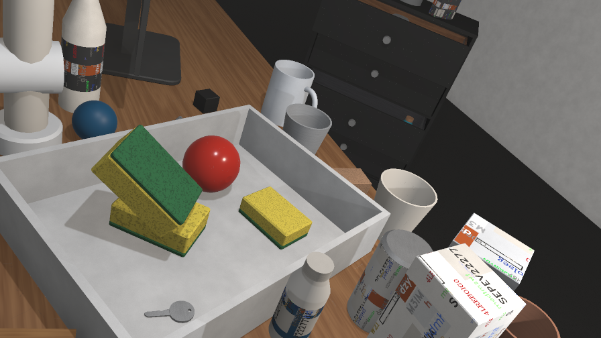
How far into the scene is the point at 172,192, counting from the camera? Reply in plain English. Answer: The point at 172,192 has a depth from the camera of 57.7 cm.
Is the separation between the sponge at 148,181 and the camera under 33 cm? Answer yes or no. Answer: No.
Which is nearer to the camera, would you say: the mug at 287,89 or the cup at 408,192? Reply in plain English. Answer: When the mug at 287,89 and the cup at 408,192 are compared by distance to the camera, the closer is the cup.
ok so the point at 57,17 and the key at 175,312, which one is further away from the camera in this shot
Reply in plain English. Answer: Checking the point at 57,17 against the key at 175,312, the farther from the camera turns out to be the point at 57,17.
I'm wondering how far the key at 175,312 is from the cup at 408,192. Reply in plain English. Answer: Between the cup at 408,192 and the key at 175,312, the distance is 41.0 cm.
